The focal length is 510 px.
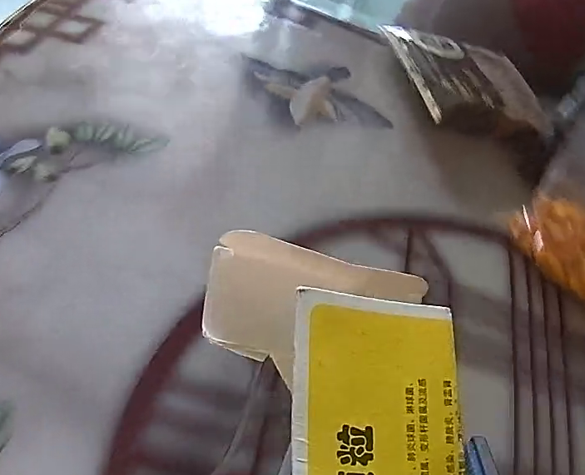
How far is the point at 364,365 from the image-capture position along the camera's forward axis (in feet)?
0.35

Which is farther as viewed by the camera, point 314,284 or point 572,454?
point 572,454

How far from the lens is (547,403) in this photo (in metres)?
0.27

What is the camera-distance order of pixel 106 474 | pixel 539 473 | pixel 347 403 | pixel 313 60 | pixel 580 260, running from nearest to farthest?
pixel 347 403, pixel 106 474, pixel 539 473, pixel 580 260, pixel 313 60

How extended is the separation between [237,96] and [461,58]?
0.21 metres

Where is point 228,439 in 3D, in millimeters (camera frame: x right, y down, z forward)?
(-30, 87, 212)

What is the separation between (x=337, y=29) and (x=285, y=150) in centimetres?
19.3

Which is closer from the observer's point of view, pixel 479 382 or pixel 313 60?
pixel 479 382

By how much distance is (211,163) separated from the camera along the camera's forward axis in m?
0.31

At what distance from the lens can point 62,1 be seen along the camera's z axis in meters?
0.38

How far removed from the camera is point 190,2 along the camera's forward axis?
41.9 centimetres

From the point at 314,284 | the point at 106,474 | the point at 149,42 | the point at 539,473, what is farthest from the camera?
the point at 149,42

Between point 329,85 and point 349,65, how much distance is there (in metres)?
0.04

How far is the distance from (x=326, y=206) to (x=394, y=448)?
8.83 inches

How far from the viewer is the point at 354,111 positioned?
0.38 meters

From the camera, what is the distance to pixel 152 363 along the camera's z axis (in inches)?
8.86

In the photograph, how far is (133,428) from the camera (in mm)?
204

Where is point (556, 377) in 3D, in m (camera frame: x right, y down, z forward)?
(0.166, 0.086, 0.284)

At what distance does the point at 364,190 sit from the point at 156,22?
0.23 m

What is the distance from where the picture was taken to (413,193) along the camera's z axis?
34.5cm

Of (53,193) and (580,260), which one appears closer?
(53,193)

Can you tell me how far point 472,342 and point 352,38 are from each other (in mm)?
309

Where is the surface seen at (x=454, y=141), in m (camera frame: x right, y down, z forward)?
(0.129, -0.081, 0.401)
